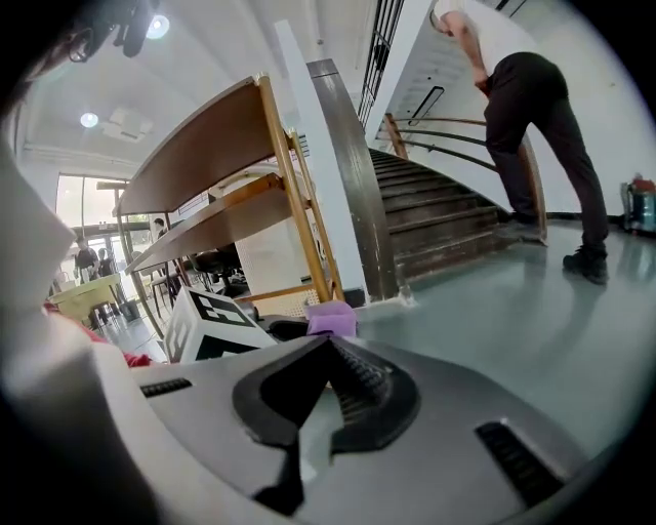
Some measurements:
1. I want the one farther from the camera, the point at 416,290 or the point at 256,345.
the point at 416,290
2. Tell me if the point at 340,256 is beyond 31 centimeters from the camera.
yes
3. What's the distance from my viewpoint to the point at 211,174? No need to be exact.
38 centimeters
